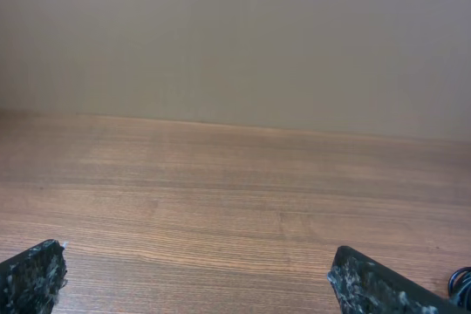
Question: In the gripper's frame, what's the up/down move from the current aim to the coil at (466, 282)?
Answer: 159 mm down.

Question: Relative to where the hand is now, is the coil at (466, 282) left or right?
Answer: Right.

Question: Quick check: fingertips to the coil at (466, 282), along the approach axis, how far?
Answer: 124 mm.

